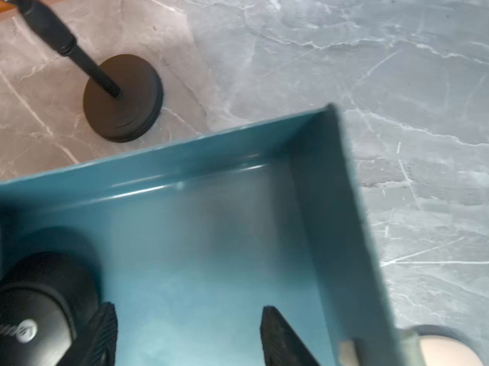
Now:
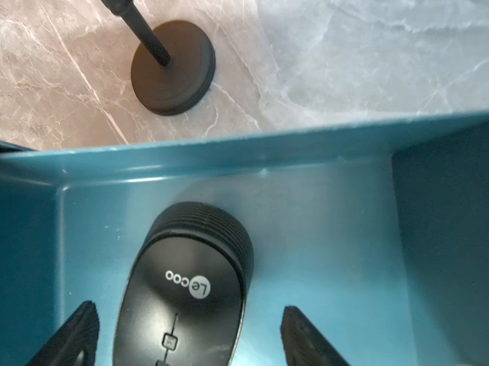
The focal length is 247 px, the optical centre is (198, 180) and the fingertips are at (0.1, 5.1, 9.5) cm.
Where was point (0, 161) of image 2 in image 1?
out of view
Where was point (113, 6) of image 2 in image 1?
[58, 48]
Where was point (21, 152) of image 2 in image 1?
out of view
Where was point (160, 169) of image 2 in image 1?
[103, 189]
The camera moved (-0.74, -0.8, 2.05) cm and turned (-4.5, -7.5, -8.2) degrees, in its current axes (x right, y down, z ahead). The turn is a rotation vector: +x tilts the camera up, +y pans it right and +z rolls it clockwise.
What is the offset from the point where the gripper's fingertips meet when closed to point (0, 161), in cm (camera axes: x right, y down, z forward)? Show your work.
Match in image 1: out of view, so can't triangulate
Depth ≈ 10.1 cm
Right of the camera = (x − centre x) × depth ÷ focal length = (0 − 198) × 10.1 ÷ 247 = -8.1 cm
Down from the camera = (y − centre y) × depth ÷ focal length = (161 − 180) × 10.1 ÷ 247 = -0.8 cm
Offset = (right, down, depth) − fingertips = (-8.1, -0.8, 10.1) − (0.1, 5.1, 9.5) = (-8.2, -5.9, 0.6) cm
Between the fingers? no
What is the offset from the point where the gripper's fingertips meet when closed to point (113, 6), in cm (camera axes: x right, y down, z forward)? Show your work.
Match in image 1: (58, 48)
Lens distortion: small
Without the rotation = (58, 48) rotated by (4.5, 7.5, 8.2) degrees = (113, 14)
Disparity in y = 14 − 6 = 8 px, too small to triangulate
Depth ≈ 21.6 cm
Right of the camera ≈ -7.4 cm
Down from the camera ≈ -14.2 cm
Offset = (right, down, depth) − fingertips = (-7.4, -14.2, 21.6) − (0.1, 5.1, 9.5) = (-7.5, -19.3, 12.1) cm
Between the fingers? no
